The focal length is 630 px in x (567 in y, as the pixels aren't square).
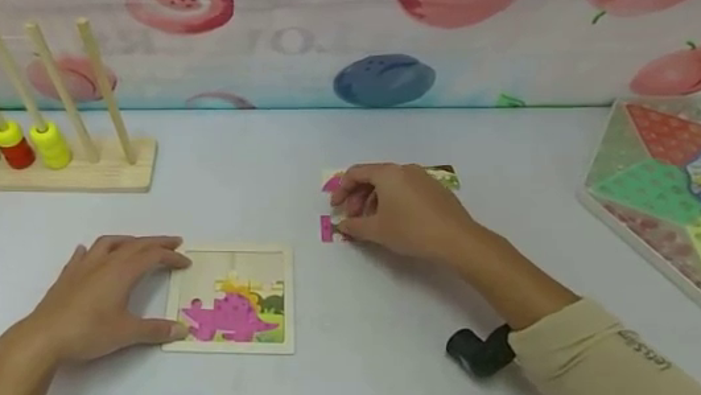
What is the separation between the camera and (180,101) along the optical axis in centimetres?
67.0

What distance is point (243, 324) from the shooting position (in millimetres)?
551

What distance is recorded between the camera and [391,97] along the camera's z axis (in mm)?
682

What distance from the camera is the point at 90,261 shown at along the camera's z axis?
0.50 metres

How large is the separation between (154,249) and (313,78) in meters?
0.25

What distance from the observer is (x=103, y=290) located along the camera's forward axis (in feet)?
1.57

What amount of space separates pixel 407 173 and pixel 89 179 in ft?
1.03

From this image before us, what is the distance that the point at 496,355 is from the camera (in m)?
0.51

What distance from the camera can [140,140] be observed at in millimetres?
640

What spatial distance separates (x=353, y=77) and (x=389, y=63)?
0.133 feet

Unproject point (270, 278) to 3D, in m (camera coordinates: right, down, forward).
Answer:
(-0.073, 0.079, 0.579)

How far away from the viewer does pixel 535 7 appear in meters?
0.57

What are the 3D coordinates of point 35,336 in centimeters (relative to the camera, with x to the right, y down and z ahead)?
(-22.1, 10.9, 43.3)

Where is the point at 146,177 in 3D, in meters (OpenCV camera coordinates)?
(-0.205, -0.021, 0.619)

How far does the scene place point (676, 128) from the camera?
2.295 feet

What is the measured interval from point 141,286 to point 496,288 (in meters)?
0.29
